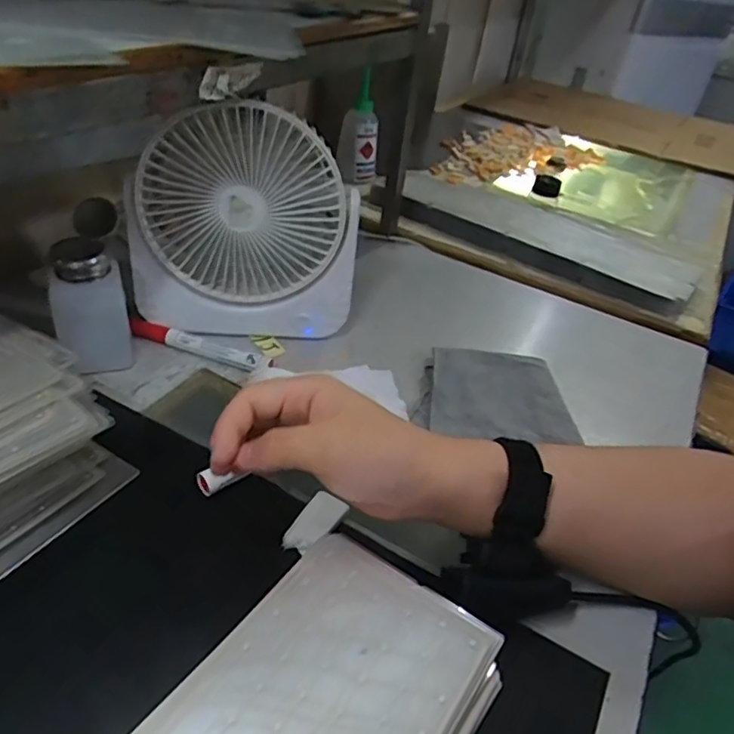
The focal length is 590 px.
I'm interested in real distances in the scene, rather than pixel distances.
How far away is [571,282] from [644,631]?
18.30 inches

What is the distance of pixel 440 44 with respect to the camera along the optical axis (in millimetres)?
1228

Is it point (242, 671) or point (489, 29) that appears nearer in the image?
point (242, 671)

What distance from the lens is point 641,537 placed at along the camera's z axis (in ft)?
1.155

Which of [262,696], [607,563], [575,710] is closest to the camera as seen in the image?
[262,696]

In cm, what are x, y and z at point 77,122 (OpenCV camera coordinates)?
(-15.1, -12.7, 30.8)

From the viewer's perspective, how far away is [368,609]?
326 millimetres

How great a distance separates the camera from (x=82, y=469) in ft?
1.278

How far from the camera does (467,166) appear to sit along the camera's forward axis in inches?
42.37

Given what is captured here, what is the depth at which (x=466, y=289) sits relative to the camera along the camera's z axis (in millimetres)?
665

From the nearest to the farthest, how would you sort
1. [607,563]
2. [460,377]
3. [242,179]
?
[607,563], [242,179], [460,377]

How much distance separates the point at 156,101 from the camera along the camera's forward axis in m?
0.354

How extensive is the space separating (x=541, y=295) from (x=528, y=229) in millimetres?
129

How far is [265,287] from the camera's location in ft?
1.723

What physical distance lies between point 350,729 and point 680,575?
0.705 ft

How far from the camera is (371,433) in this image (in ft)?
1.068

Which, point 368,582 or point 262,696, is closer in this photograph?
point 262,696

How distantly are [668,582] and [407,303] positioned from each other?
0.362 metres

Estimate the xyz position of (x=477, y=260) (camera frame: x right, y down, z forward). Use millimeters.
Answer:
(143, -137, 765)

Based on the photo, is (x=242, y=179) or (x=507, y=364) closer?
(x=242, y=179)

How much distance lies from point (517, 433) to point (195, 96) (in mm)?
338

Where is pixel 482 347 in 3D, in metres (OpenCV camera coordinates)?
(0.113, -0.019, 0.576)

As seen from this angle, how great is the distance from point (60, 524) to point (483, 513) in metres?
0.263
